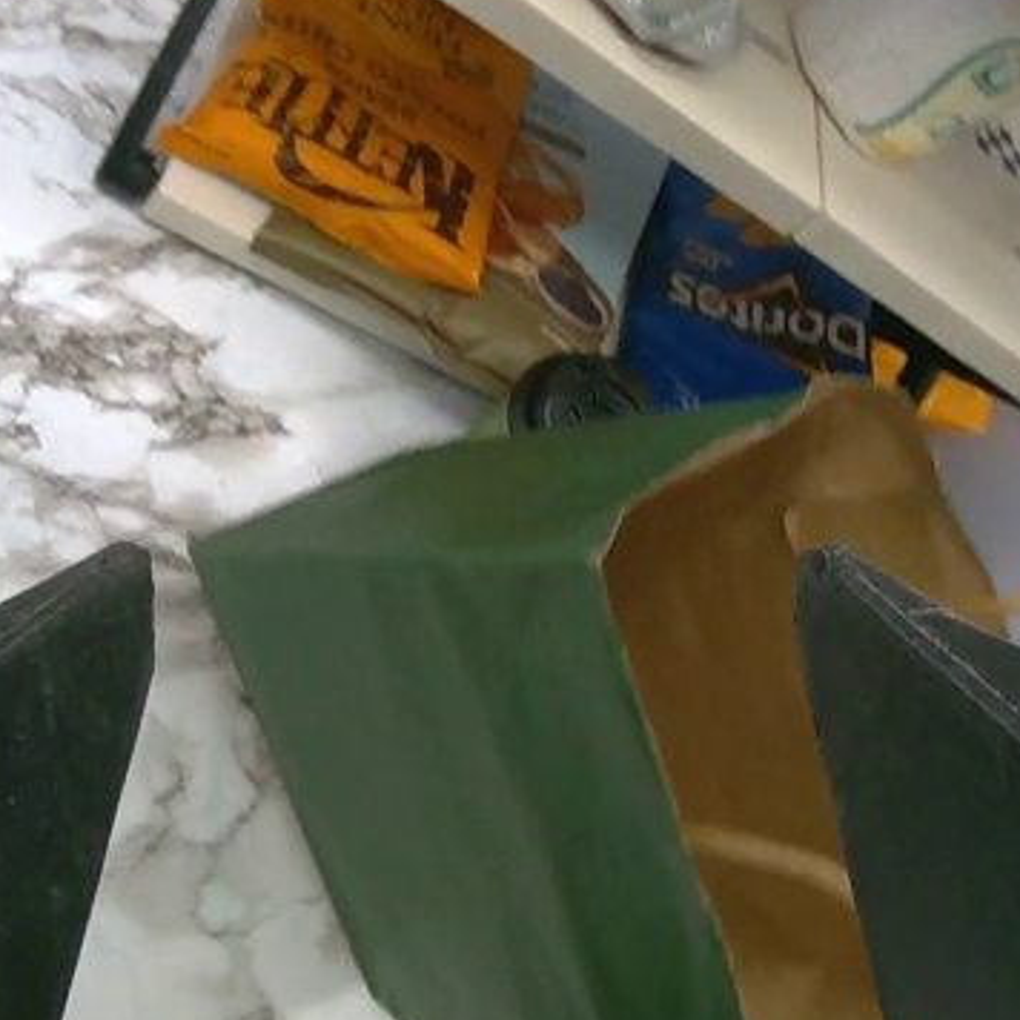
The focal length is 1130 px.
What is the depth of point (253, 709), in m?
0.499
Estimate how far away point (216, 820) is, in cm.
47.1
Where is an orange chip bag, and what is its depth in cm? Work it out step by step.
Position in the image: (365, 113)
Edges: (254, 36), (503, 165)
Apparent size = sqrt((503 - 254)^2 + (165 - 36)^2) = 280 px
Physical size: about 14.6 cm
Depth = focal length * physical size / apparent size = 1130 * 14.6 / 280 = 58.9 cm
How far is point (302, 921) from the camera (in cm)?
47.6
